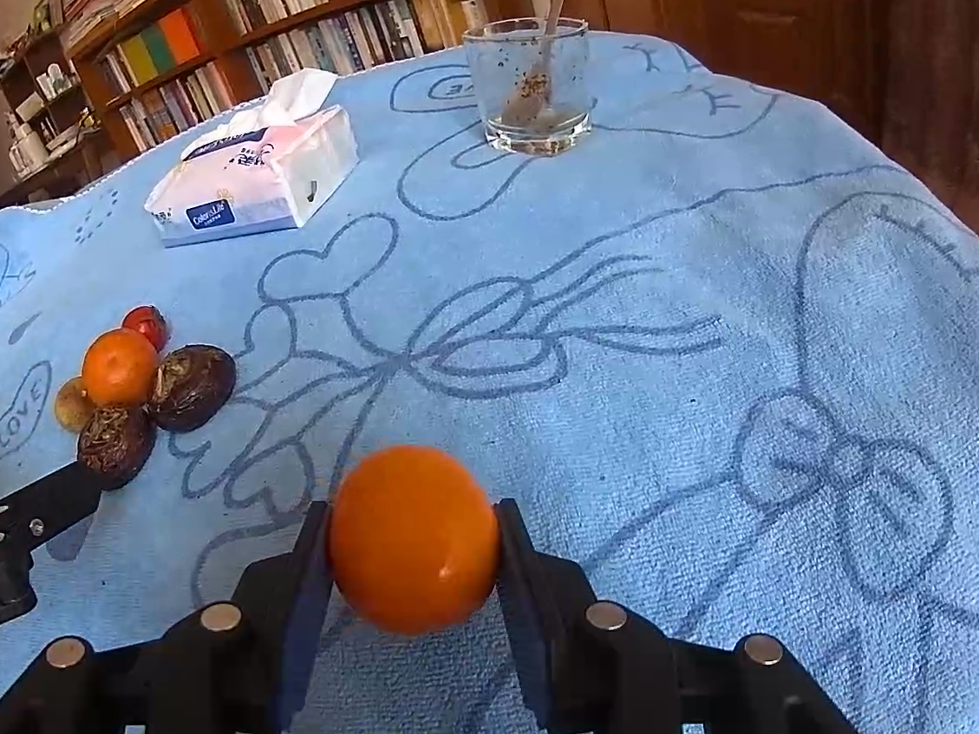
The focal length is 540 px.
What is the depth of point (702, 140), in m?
0.240
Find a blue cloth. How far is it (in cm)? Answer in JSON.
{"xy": [747, 380], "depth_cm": 14.5}
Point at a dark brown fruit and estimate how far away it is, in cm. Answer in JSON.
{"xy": [193, 380], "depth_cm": 20.2}
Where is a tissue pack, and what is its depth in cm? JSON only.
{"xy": [256, 181], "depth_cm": 28.0}
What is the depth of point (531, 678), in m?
0.076
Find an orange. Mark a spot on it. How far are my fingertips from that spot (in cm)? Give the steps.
Where the fingertips would meet: at (417, 526), depth ≈ 12.9 cm
Orange: at (415, 533), depth ≈ 10.2 cm
Forward = object depth - fingertip depth = 10.2 - 12.9 = -2.7 cm
Right of the fingertips ≈ -0.1 cm
Down from the fingertips ≈ -0.6 cm
Straight-line distance = √(forward² + right² + down²) = √((-2.7)² + (-0.1)² + (-0.6)²) = 2.8 cm
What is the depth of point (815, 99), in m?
0.828
